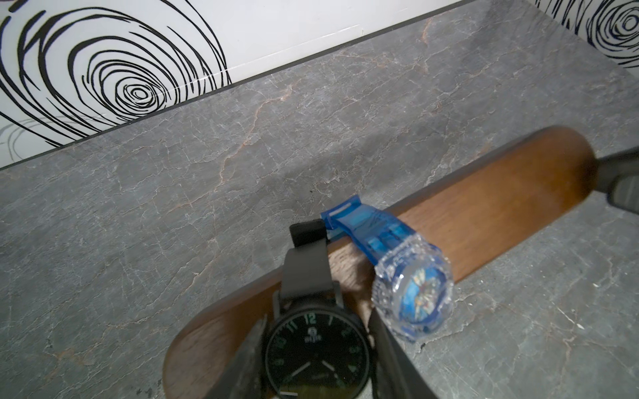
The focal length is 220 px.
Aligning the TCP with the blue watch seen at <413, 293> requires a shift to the right.
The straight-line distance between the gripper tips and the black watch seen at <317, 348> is 1.6 cm.
